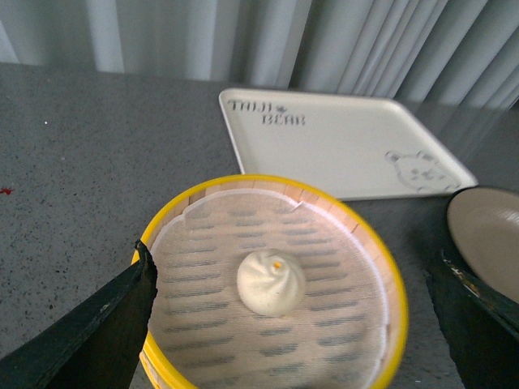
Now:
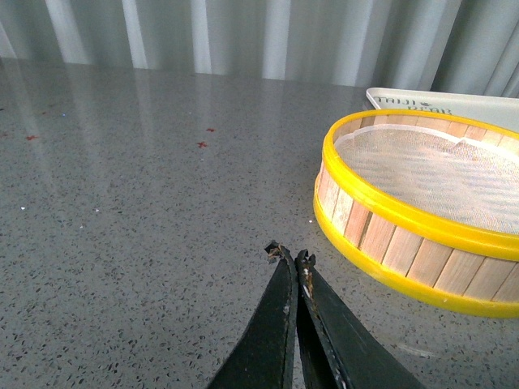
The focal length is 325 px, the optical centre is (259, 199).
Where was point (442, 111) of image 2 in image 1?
[296, 119]
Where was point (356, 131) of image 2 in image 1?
[186, 209]
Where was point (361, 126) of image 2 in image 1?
[190, 202]
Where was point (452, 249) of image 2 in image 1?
out of view
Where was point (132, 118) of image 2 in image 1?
out of view
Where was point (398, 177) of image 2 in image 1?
[229, 271]
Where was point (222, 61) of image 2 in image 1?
[34, 46]
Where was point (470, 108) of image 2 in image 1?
[324, 110]
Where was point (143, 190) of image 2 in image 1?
out of view
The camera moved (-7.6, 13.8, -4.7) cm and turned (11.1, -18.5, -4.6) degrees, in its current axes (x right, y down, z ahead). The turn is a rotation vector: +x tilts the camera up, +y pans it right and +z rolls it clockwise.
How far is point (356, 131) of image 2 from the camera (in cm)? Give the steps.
Same point in image 1: (186, 209)
Lens distortion: small
Corrected for the turn = (186, 209) rotated by (-11.1, 18.5, 4.6) degrees = (289, 271)
Parallax in y = 271 − 131 = 140 px
Pixels from centre = 271 − 199 = 72 px
Depth = (focal length × move down − pixels from centre × move ahead) ÷ parallax = (325 × 13.8 − 72 × (-4.7)) ÷ 140 = (4485 − (-338.4)) ÷ 140 = 4823.4 ÷ 140 = 34.5 cm
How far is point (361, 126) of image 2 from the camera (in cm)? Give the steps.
Same point in image 1: (190, 202)
Lens distortion: small
Corrected for the turn = (190, 202) rotated by (-11.1, 18.5, 4.6) degrees = (293, 264)
Parallax in y = 264 − 126 = 138 px
Pixels from centre = 264 − 199 = 65 px
Depth = (focal length × move down − pixels from centre × move ahead) ÷ parallax = (325 × 13.8 − 65 × (-4.7)) ÷ 138 = (4485 − (-305.5)) ÷ 138 = 4790.5 ÷ 138 = 34.7 cm
